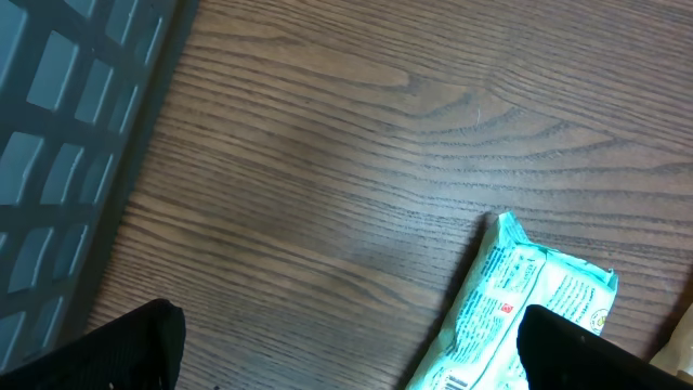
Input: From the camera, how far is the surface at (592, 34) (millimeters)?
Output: approx. 218 mm
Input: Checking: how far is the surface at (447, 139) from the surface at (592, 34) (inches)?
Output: approx. 4.5 in
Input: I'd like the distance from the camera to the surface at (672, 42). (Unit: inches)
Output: approx. 8.5 in
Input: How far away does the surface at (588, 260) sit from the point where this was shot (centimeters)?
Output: approx. 21.0 cm
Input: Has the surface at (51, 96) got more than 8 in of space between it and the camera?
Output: no
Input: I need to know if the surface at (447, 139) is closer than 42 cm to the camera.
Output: yes
